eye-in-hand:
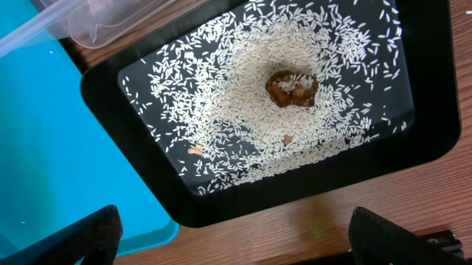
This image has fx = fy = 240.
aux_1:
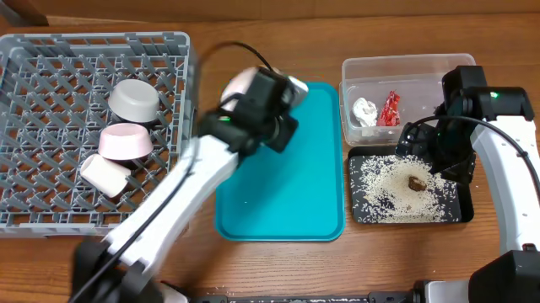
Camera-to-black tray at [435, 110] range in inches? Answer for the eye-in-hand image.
Depth: 7.9 inches.

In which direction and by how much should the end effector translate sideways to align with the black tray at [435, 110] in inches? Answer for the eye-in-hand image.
I'd say 6.7 inches to the right.

